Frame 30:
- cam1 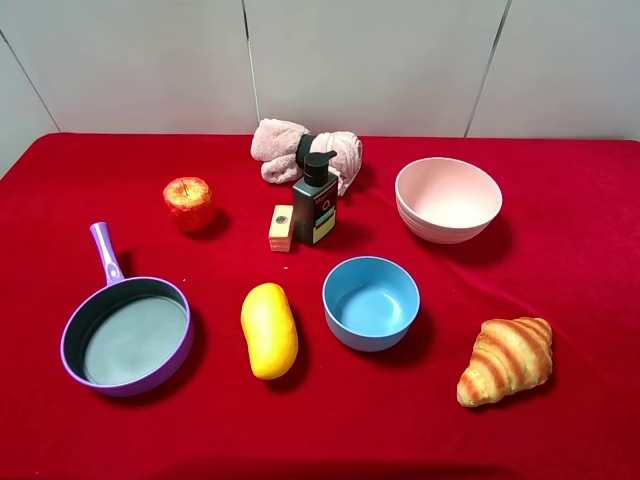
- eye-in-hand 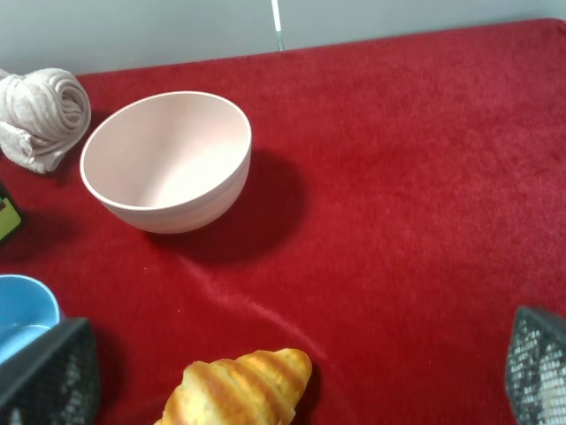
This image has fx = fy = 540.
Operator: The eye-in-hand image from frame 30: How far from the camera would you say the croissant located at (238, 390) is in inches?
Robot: Somewhere near 13.6 inches.
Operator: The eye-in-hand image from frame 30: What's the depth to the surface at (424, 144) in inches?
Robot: The depth is 21.3 inches.
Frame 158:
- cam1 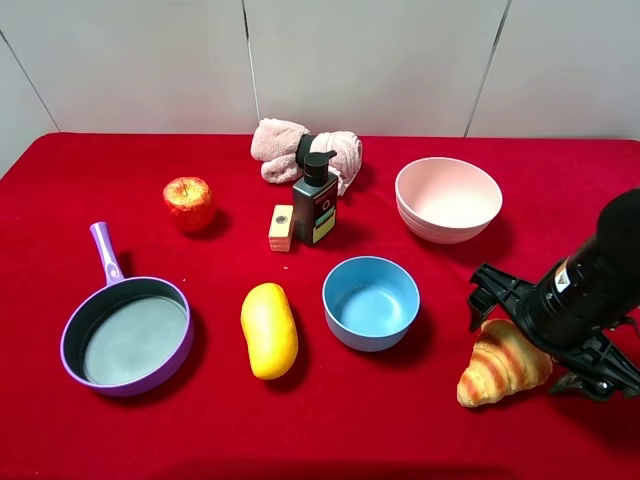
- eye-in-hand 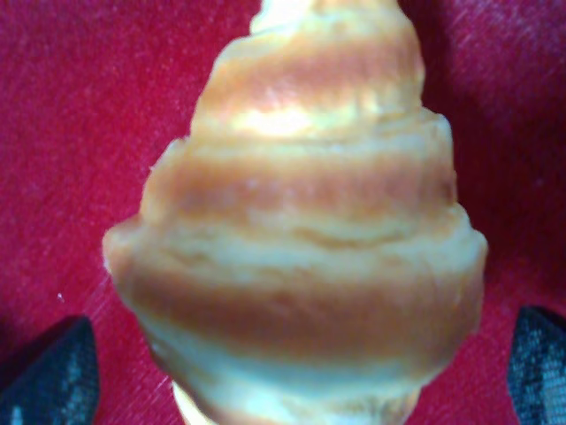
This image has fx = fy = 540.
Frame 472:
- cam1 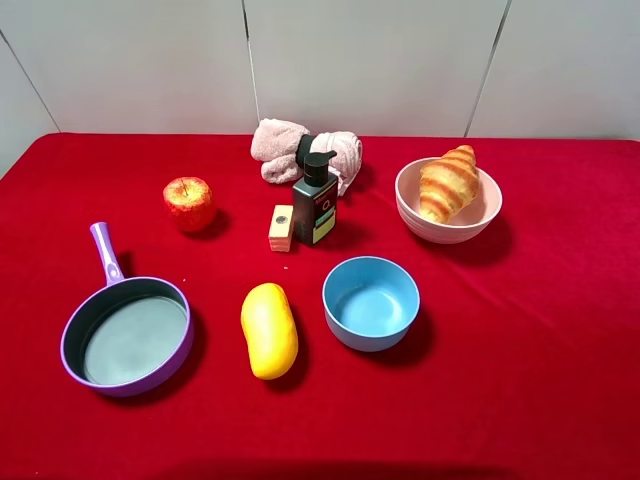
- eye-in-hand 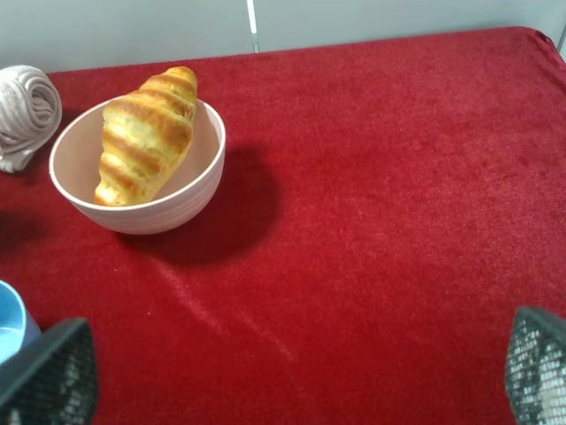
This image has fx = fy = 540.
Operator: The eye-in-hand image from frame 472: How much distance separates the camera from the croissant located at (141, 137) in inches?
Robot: Approximately 17.4 inches.
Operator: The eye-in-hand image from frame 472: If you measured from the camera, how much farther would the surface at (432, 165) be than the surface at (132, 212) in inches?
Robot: The surface at (432, 165) sits 4.4 inches further back.
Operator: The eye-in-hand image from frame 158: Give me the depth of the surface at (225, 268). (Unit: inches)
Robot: The surface at (225, 268) sits about 3.8 inches away.
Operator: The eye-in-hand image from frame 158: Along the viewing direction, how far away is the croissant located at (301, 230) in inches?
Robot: 3.8 inches or so.
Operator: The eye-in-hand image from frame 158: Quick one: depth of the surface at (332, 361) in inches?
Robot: Estimated at 3.9 inches.
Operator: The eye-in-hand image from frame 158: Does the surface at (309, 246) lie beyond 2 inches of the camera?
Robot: Yes
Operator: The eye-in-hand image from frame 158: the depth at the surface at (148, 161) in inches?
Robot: About 5.5 inches from the camera.
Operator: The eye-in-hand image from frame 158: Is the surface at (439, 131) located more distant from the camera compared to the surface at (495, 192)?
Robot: No
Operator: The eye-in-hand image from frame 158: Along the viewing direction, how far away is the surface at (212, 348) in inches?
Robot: Estimated at 3.9 inches.
